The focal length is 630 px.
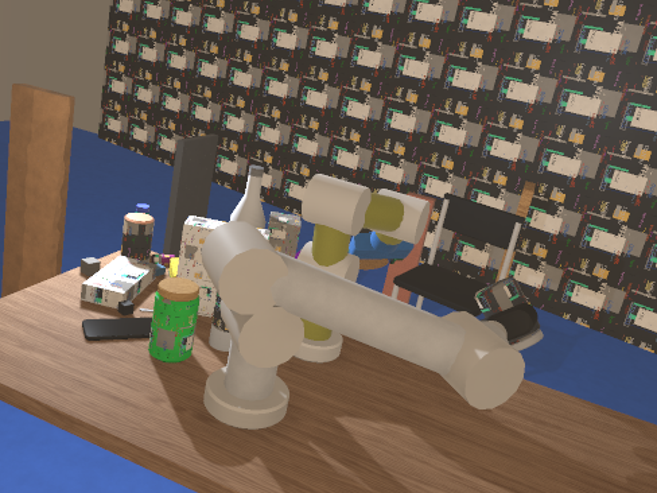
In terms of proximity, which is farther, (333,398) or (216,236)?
(333,398)

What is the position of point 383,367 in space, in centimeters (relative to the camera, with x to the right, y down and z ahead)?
(10.6, 23.5, 125.0)

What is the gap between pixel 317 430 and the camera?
39.90 inches

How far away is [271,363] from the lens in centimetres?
95.7

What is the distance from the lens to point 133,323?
118.9 centimetres

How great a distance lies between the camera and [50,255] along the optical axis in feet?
8.380

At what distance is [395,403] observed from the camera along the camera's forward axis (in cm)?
113.6

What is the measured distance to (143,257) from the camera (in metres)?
1.422

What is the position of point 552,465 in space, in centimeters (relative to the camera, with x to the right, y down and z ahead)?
(36.5, 35.6, 106.0)

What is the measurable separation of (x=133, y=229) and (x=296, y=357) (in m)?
0.480

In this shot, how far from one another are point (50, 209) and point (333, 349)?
174.0cm

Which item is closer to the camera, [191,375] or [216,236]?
[216,236]

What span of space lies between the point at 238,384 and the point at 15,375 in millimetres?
352

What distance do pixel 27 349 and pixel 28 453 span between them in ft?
4.249

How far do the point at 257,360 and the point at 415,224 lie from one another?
1.474 feet

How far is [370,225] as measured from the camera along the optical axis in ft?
3.908

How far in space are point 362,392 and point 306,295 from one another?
0.318 meters

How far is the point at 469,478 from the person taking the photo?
98.1 centimetres

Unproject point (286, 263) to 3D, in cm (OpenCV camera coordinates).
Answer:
(-6.2, 2.4, 91.9)

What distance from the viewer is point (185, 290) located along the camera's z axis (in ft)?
3.537
